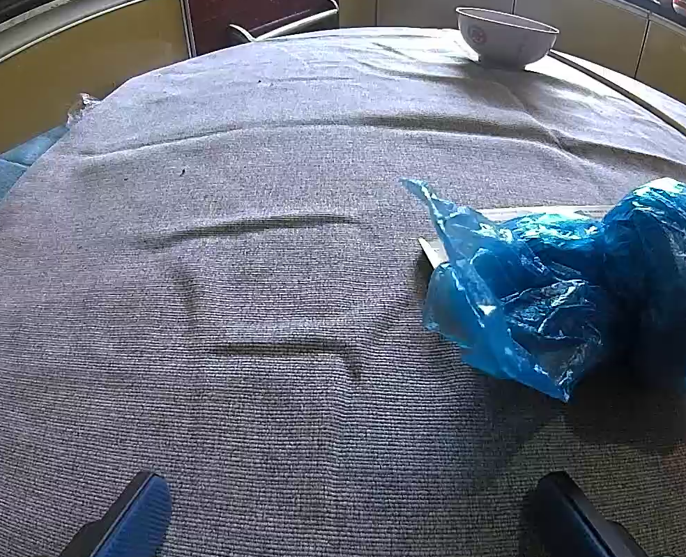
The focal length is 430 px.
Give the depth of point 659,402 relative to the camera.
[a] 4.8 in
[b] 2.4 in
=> [a]
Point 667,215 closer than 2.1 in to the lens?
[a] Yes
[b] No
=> [b]
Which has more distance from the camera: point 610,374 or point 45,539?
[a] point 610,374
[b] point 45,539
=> [a]
